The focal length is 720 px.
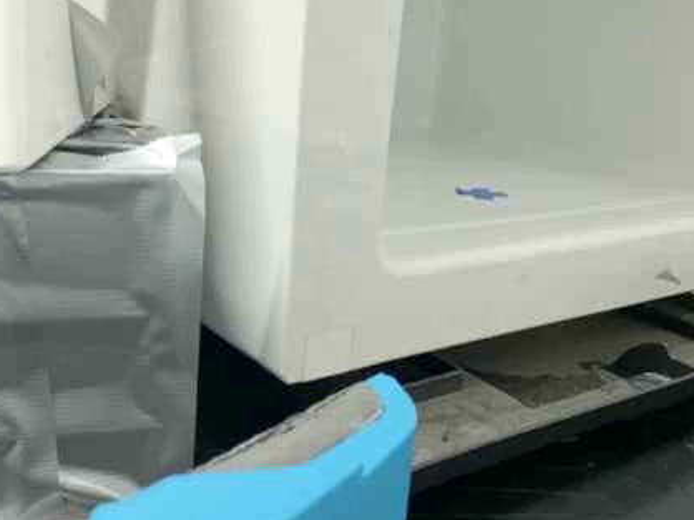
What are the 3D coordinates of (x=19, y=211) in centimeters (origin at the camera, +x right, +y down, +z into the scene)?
(-8.6, -1.3, 18.5)

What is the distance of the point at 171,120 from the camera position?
0.276 meters

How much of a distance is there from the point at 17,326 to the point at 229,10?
0.383ft

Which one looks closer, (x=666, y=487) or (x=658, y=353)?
(x=666, y=487)

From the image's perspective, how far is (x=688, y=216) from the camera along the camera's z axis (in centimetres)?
36.2

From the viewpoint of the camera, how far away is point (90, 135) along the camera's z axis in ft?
0.746

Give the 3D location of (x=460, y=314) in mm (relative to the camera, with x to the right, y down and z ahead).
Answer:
(42, 21, 271)

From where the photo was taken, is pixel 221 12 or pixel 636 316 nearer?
pixel 221 12

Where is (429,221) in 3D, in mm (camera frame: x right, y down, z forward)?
(35, -16, 313)

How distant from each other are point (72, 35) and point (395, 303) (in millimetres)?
136

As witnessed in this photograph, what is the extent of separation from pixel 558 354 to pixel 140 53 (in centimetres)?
21.6

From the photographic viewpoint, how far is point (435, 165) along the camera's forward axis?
1.556 feet

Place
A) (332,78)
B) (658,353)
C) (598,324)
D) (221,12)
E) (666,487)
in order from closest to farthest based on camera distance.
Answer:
(332,78) → (221,12) → (666,487) → (658,353) → (598,324)

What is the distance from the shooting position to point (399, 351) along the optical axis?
0.844 feet

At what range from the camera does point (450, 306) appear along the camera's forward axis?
0.267 m

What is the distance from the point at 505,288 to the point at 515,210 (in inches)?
3.06

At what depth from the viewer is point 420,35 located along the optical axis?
614 millimetres

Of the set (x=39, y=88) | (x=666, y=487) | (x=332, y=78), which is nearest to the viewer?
(x=39, y=88)

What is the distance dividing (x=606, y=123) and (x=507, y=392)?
0.274 metres

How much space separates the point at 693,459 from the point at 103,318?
0.745ft

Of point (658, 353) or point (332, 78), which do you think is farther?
point (658, 353)

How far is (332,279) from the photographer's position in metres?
0.230

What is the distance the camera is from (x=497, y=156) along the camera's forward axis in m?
0.531
